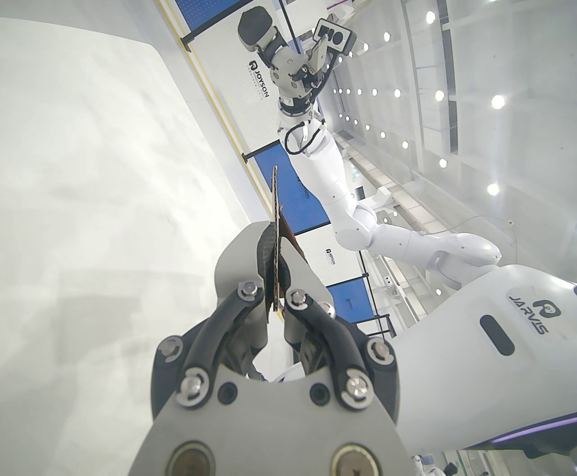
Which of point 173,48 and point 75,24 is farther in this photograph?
point 173,48

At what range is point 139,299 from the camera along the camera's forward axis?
10.43 inches

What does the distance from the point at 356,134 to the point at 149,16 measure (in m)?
6.23

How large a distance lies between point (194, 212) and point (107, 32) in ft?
5.53

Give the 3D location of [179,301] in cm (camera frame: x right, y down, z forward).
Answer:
(-14.9, 9.2, 33.0)

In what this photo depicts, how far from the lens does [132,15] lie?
150.1 centimetres

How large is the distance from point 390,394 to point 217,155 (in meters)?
2.48

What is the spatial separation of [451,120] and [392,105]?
1609 millimetres

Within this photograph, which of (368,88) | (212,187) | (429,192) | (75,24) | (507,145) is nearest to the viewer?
(212,187)

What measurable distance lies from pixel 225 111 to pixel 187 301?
3.03m

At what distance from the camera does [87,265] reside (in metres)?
0.22

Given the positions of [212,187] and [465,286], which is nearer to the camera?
[465,286]

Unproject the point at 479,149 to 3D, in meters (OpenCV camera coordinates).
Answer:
(3.554, -1.613, 3.514)

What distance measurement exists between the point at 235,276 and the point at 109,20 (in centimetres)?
212.8

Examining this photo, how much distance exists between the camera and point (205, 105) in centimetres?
238.6

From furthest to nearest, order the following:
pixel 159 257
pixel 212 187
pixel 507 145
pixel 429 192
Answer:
pixel 429 192
pixel 507 145
pixel 212 187
pixel 159 257

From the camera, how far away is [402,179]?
18.585ft

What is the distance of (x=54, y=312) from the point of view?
0.18m

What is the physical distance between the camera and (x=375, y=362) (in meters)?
0.07

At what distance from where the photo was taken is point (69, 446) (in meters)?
0.15

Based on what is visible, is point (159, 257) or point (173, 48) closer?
point (159, 257)

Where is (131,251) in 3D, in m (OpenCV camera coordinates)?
(-0.188, 0.013, 0.276)

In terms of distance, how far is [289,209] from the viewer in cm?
345.8
